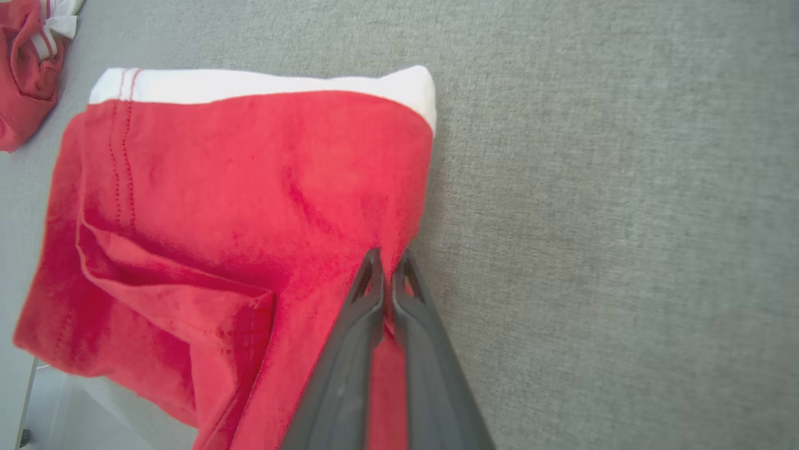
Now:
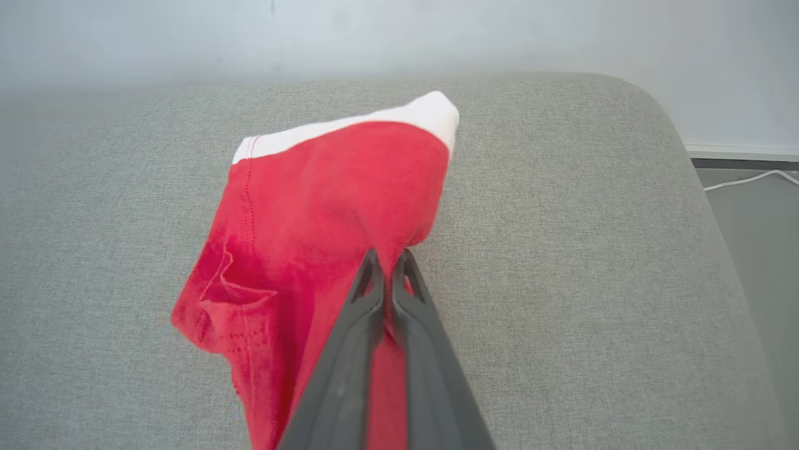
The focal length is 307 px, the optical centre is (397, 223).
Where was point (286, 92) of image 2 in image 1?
out of view
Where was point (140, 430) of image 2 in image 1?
[479, 271]
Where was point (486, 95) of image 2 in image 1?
out of view
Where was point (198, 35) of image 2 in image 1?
out of view
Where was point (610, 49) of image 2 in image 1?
out of view
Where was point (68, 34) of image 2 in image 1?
out of view
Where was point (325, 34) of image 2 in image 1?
out of view
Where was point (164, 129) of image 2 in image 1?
out of view
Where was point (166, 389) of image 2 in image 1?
[528, 207]
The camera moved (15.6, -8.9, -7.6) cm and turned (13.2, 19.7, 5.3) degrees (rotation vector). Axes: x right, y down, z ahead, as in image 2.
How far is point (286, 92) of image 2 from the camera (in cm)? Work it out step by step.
Same point in image 1: out of view, so can't triangulate
Estimated depth ≈ 30.1 cm
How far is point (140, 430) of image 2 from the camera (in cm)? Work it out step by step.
Same point in image 1: (479, 271)
Lens distortion: too large to triangulate
Estimated depth ≈ 18.4 cm
